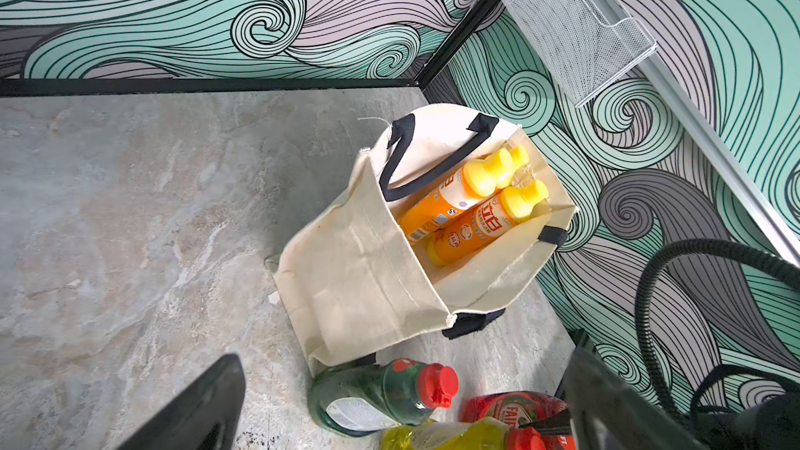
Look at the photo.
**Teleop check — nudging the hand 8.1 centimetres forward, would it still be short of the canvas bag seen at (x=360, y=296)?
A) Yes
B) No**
A

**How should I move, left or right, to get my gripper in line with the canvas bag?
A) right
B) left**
B

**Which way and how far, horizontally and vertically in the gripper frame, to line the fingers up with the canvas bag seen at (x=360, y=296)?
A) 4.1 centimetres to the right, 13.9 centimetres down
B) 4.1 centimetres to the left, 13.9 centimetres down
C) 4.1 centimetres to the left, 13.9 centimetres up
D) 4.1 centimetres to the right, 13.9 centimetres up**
B

